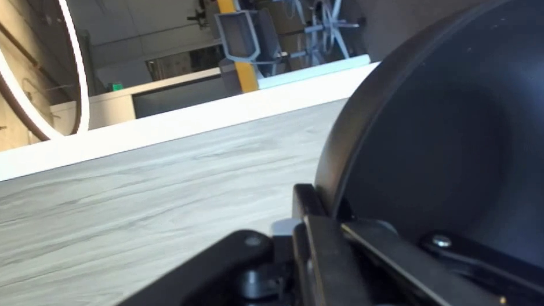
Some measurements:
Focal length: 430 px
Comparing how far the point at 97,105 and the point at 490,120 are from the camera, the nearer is the point at 490,120.
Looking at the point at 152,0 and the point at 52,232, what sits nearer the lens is the point at 52,232.
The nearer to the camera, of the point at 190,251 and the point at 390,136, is the point at 390,136.
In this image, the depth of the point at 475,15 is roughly 0.14 m.
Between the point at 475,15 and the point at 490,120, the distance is 0.08 m.
